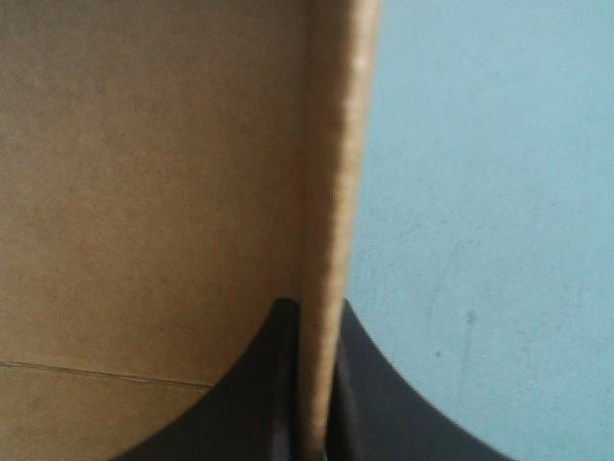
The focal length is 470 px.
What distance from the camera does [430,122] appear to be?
0.400 metres

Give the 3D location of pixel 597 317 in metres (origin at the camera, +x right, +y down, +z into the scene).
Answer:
(0.226, 0.085, 0.371)

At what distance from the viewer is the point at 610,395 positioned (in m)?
0.357

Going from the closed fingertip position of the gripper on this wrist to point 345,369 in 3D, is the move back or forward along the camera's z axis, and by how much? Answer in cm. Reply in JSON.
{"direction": "back", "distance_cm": 3.7}

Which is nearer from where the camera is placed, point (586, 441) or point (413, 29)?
point (586, 441)

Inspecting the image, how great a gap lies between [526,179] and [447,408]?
19.3 cm

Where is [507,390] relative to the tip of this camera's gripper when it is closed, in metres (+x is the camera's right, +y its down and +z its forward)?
(0.147, 0.102, 0.231)

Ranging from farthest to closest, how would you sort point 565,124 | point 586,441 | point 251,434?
point 565,124, point 586,441, point 251,434

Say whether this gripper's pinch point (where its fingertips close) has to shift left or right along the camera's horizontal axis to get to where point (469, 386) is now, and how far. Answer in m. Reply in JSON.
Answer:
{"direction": "right", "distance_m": 0.119}

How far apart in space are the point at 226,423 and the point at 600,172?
0.426 meters

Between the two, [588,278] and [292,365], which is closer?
[292,365]

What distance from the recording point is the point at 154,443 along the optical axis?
61mm

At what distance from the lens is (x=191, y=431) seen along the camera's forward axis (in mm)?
66

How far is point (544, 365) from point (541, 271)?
0.232 ft

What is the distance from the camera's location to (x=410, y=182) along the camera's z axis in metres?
0.386

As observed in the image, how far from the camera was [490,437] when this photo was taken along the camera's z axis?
34.5 centimetres

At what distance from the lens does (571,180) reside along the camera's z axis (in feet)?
1.303

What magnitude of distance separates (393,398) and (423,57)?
0.386 meters

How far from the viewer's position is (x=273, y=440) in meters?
0.064

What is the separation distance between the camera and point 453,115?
404 mm

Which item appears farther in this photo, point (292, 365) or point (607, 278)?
point (607, 278)

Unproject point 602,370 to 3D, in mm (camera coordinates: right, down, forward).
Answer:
(225, 122, 361)

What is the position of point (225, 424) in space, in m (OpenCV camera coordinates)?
(-0.011, 0.031, 0.068)

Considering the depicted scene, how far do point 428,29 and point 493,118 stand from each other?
3.87 inches

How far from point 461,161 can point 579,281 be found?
13.1cm

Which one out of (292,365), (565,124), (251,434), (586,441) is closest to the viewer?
(251,434)

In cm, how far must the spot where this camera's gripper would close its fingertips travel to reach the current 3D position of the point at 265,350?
3.2
